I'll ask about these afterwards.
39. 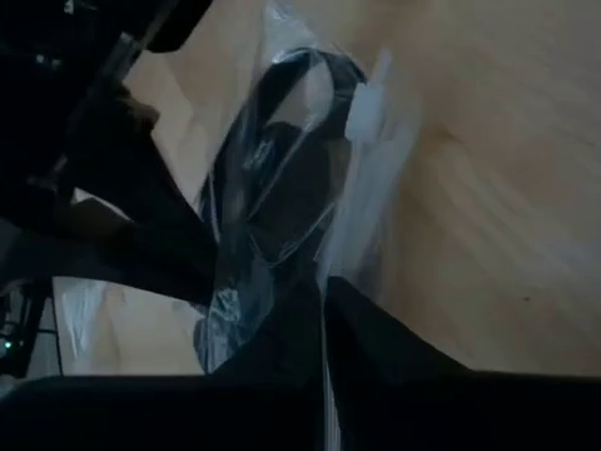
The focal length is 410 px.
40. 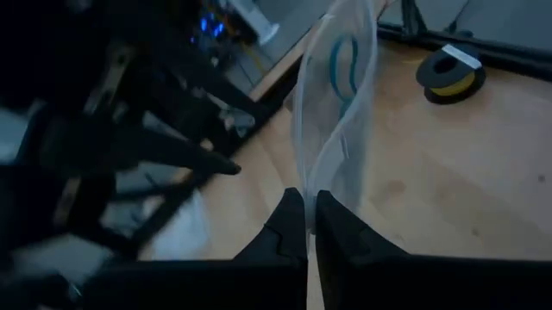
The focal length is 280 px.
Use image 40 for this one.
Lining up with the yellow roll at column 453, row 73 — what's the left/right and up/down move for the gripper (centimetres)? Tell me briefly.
About 19.1 centimetres to the right and 3.2 centimetres up.
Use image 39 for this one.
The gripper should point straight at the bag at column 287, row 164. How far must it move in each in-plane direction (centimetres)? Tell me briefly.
Slide 0.7 centimetres to the left and 2.3 centimetres up.
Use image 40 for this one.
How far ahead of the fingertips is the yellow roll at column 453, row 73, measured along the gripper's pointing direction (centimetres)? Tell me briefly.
Roughly 23.9 centimetres ahead of the tips.
